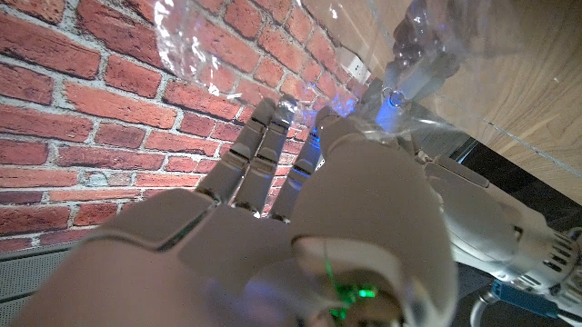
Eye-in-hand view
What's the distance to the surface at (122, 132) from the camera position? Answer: about 45.6 centimetres
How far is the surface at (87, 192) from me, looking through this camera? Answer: about 51.2 centimetres
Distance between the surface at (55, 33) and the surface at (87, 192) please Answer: about 35.2 centimetres
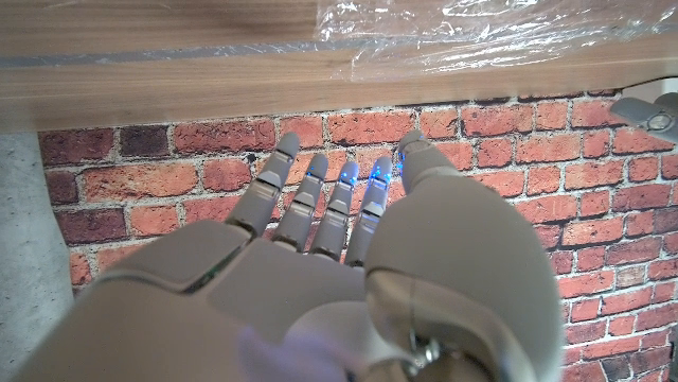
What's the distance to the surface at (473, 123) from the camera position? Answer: about 52.8 centimetres
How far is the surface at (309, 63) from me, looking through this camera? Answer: about 25.7 centimetres
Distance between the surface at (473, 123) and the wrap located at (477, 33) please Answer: about 34.1 centimetres
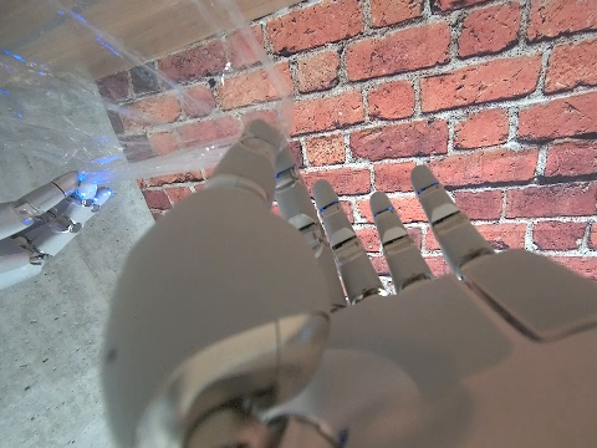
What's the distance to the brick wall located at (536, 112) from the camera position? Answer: about 41.5 centimetres
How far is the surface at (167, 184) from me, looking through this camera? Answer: about 81.4 centimetres
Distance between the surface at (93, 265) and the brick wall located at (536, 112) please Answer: about 109.7 centimetres
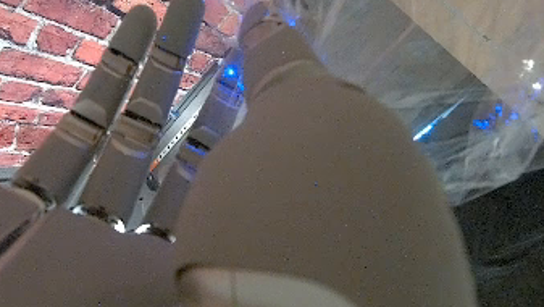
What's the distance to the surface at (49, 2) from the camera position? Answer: about 54.2 centimetres
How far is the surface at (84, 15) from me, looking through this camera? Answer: about 61.2 centimetres
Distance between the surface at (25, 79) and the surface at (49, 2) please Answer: about 17.6 centimetres
